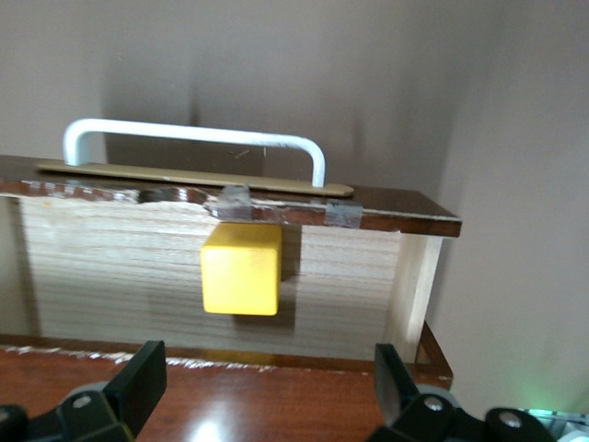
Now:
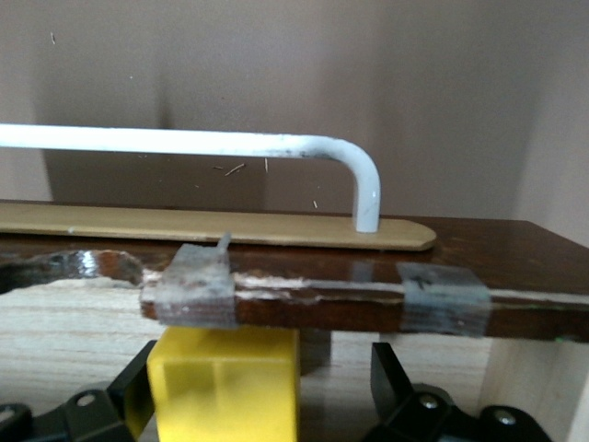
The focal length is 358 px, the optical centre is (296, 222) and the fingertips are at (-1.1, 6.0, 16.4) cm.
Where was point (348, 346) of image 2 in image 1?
[310, 263]
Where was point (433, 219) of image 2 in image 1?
[361, 186]
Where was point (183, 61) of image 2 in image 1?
[210, 76]
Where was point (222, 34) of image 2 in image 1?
[238, 59]
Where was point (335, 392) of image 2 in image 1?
[302, 293]
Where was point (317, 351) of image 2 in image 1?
[291, 264]
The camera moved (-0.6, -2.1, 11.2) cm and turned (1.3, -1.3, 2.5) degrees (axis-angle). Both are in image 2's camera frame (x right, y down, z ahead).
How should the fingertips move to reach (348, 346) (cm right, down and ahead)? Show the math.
Match in image 1: (310, 263)
Lens distortion: small
Corrected for the turn = (310, 263) rotated by (-1.3, 1.3, -2.5) degrees = (320, 270)
Shift in y = 270 - 346 = -76 px
Pixels from centre = 270 - 222 = 48 px
Depth = (focal length * move down - pixels from centre * move ahead) / shift = (358 * (-2.1) - 48 * 11.2) / (-76) = (-751.8 - 537.6) / (-76) = -1289.4 / (-76) = 17.0 cm
Right of the camera = (x - centre x) * depth / focal length = (348 - 296) * 17.0 / 358 = 2.5 cm
Down from the camera = (y - centre y) * depth / focal length = (346 - 222) * 17.0 / 358 = 5.9 cm
From the fingertips = (right, down, depth) - fingertips = (2.5, 5.9, 17.0) - (-1.1, 6.0, 16.4) = (3.6, -0.1, 0.6) cm
Between the fingers? maybe
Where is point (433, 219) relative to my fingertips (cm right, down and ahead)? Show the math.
Match in image 1: (361, 186)
Lens distortion: small
Corrected for the turn = (361, 186) rotated by (-1.3, 1.3, -2.5) degrees = (368, 191)
Shift in x = 368 - 433 = -65 px
Pixels from centre = 368 - 296 = 72 px
Depth = (focal length * move right - pixels from centre * move ahead) / shift = (358 * (-0.6) - 72 * 11.2) / (-65) = (-214.8 - 806.4) / (-65) = -1021.2 / (-65) = 15.7 cm
Right of the camera = (x - centre x) * depth / focal length = (433 - 296) * 15.7 / 358 = 6.0 cm
Down from the camera = (y - centre y) * depth / focal length = (219 - 222) * 15.7 / 358 = -0.1 cm
From the fingertips = (right, down, depth) - fingertips = (6.0, -0.1, 15.7) - (-1.1, 6.0, 16.4) = (7.1, -6.1, -0.7) cm
Between the fingers? no
